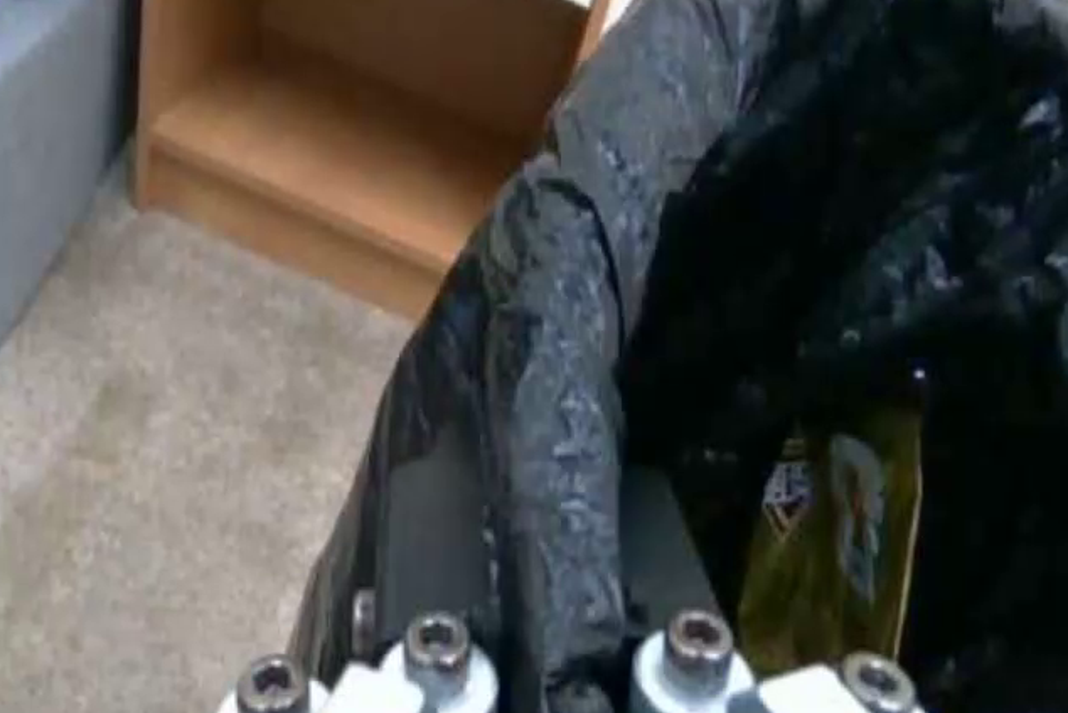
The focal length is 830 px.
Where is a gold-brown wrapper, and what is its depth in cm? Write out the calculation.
Position in the image: (836, 538)
Endpoints: (758, 516), (915, 536)
Size in pixels = √((915 − 758)² + (536 − 516)²) = 158 px
Physical size ≈ 3.9 cm
Distance from the camera = focal length × physical size ÷ size in pixels = 830 × 3.9 ÷ 158 = 20.5 cm
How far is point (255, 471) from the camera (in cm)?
65.5
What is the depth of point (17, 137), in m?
0.611
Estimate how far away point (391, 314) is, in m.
0.840
